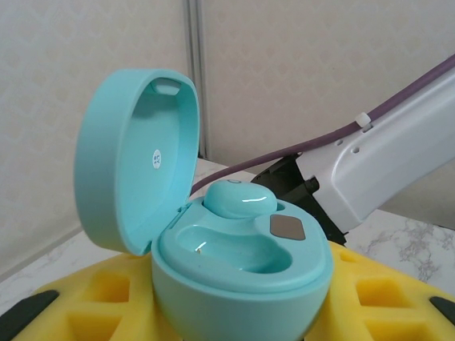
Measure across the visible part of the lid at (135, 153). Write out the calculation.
Real span ≈ 4.0 cm
Opposite edges: (121, 250), (149, 70)
Span in the image = √((149 − 121)² + (250 − 70)²) = 182 px
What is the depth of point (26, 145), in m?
0.53
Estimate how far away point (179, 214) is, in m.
0.09
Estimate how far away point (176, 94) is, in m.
0.09
